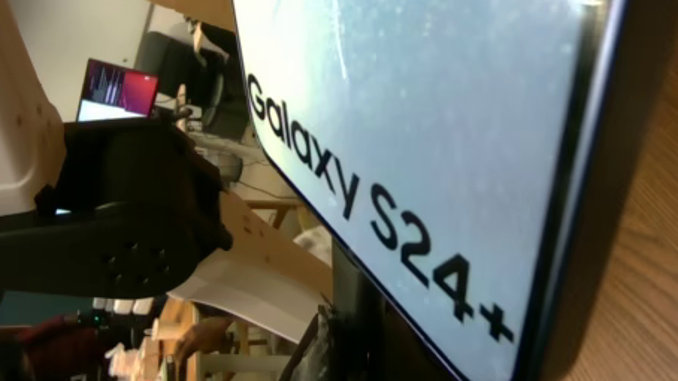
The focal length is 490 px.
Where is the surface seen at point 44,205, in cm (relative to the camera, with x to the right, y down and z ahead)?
(-14.0, 0.7, 24.0)

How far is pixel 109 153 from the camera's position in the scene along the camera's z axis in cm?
27.5

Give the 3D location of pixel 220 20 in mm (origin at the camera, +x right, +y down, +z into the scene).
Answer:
(-187, -271, 766)

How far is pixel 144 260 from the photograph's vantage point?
26.2cm

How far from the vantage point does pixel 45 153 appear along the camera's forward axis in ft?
0.79

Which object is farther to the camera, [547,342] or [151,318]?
[151,318]

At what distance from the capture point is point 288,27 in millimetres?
70

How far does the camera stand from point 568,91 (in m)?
0.04

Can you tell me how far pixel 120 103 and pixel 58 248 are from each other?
9.852 feet

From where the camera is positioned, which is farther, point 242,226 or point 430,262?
point 242,226

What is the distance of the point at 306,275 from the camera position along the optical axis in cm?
35.0

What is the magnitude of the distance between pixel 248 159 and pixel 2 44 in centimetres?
317.8

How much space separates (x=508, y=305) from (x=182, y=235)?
0.23 meters

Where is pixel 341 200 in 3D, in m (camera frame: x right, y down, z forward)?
(0.000, 0.001, 0.072)

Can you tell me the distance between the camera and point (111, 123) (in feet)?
0.96

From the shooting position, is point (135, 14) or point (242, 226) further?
point (135, 14)

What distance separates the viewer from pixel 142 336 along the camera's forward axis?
6.085 ft

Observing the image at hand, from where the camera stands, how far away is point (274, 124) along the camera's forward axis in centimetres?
8.8

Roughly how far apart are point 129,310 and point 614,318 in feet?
5.96

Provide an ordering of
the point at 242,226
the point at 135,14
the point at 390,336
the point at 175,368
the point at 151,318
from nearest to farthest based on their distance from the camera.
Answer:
the point at 390,336 < the point at 242,226 < the point at 175,368 < the point at 151,318 < the point at 135,14

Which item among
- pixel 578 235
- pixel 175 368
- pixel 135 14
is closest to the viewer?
pixel 578 235

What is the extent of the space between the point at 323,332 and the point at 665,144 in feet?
1.32

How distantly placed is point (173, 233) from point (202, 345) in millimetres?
1445
